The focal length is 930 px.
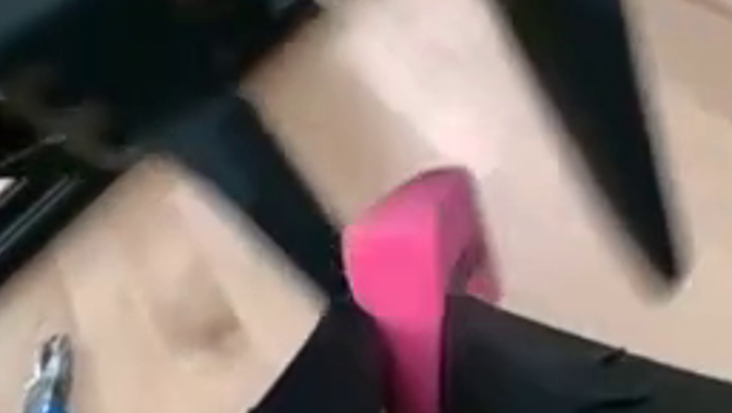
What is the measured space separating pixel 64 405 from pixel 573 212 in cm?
31.5

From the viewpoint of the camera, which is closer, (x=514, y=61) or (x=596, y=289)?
(x=596, y=289)

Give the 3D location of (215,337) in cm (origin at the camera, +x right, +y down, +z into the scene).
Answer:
(-8.3, 7.2, 50.7)

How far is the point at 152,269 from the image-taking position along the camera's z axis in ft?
1.88

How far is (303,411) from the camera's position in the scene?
76 mm

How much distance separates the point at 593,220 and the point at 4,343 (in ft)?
1.32

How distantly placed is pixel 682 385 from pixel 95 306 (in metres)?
0.55

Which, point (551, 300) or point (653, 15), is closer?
point (551, 300)

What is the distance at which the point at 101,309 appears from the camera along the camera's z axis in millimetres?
578

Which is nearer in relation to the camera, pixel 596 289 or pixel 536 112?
pixel 596 289

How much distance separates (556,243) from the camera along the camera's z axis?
42.4 cm

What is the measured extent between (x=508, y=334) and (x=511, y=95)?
41.3cm

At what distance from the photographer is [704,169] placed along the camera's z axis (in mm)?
405

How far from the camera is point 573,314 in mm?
397

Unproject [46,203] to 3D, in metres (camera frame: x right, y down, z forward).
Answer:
(-0.227, -0.002, 0.650)

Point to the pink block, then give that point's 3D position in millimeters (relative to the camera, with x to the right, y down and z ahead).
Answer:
[414,280], at (5, 8, 104)

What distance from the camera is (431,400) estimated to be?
10.2 centimetres

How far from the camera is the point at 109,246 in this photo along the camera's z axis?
0.61 meters
